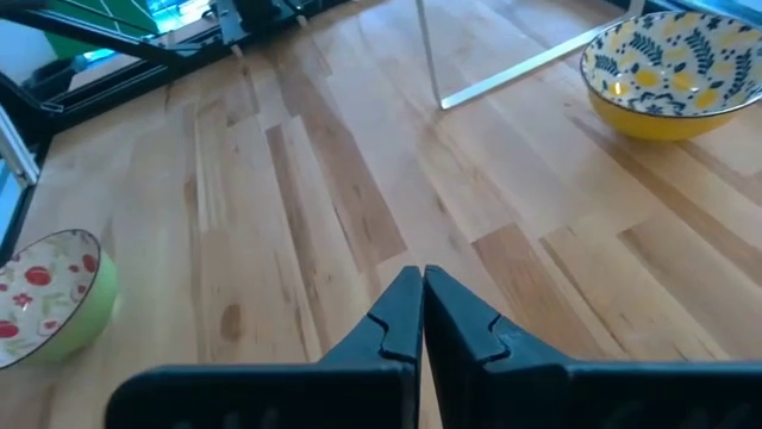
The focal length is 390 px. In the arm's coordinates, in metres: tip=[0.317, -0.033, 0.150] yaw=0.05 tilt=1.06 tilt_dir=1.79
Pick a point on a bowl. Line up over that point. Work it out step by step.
Bowl: at (60, 274)
Where the gripper would land: (485, 409)
Offset right in the image ≈ -0.364 m
Offset up in the image ≈ 0.125 m
Image right, in the arm's axes = (cos(yaw), sin(yaw)) = (cos(0.05), sin(0.05)) = (0.999, 0.050)
Image up, in the arm's axes = (-sin(yaw), cos(yaw)) = (-0.050, 0.999)
Move = offset right × image right + offset up × image up = -0.364 × (0.999, 0.050) + 0.125 × (-0.050, 0.999) = (-0.370, 0.107) m
Target = tip + move = (0.317, -0.033) + (-0.370, 0.107) = (-0.053, 0.074) m
Distance to move = √((-0.370)² + 0.107²) = 0.385 m
Lined up before moving (within 0.02 m)? 0.385 ≥ 0.02, so no
